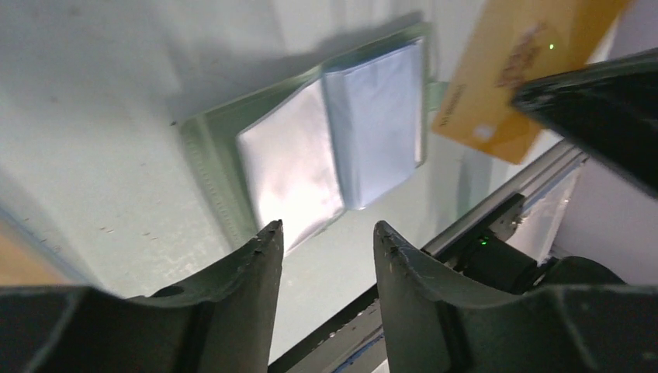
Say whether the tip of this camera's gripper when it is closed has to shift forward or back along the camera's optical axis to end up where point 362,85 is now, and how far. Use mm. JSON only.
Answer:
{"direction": "forward", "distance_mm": 33}

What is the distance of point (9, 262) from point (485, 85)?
219mm

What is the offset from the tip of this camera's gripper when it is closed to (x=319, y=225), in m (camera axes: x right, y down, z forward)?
(-0.006, 0.007, 0.072)

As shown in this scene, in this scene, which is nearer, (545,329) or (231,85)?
(545,329)

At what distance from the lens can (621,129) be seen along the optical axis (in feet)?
0.491

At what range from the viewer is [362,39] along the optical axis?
0.184m

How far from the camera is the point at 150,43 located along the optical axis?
0.415 feet

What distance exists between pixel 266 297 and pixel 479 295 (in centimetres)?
6.7

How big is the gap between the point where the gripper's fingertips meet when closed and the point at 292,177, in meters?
0.049

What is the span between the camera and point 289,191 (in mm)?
190

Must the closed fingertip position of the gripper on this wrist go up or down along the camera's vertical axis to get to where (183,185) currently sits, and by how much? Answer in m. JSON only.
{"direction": "up", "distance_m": 0.020}

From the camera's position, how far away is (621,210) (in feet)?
1.762

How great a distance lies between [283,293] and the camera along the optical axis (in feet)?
0.774

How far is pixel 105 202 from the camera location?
141 millimetres

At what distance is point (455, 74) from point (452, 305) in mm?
150

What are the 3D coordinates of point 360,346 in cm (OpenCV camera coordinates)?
(2.9, 16.1, 33.8)

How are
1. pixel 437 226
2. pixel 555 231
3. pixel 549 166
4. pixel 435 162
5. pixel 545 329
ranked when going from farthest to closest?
pixel 555 231
pixel 549 166
pixel 437 226
pixel 435 162
pixel 545 329

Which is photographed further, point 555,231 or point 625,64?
point 555,231

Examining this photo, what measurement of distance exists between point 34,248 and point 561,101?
0.238 m

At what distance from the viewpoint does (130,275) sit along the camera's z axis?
162 millimetres

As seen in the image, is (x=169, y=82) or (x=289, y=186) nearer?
(x=169, y=82)

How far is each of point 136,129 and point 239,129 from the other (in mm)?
44

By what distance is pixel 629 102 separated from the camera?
14.5 centimetres

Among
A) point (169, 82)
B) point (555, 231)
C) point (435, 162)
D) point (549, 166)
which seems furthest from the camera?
point (555, 231)

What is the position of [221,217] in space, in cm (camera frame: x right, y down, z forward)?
(-5.9, 1.6, 17.9)

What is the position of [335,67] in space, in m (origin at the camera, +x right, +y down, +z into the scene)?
(0.002, -0.064, 0.178)

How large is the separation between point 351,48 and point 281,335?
20.9 centimetres
